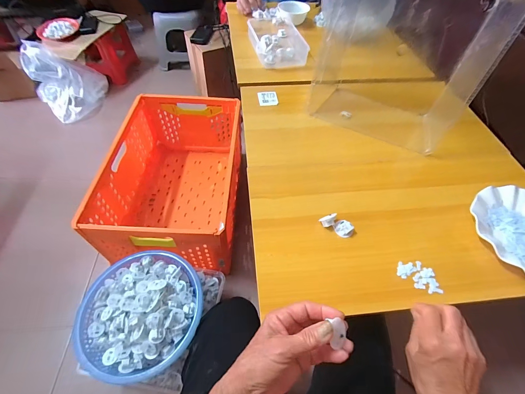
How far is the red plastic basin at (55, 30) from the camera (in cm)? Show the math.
Edge pixels: (36, 29), (79, 29)
True size ≈ 21.5 cm
Size in pixels = 79 − 36 = 43 px
Focal length ≈ 260 px
Depth = focal length × true size / size in pixels = 260 × 21.5 / 43 = 130.0 cm
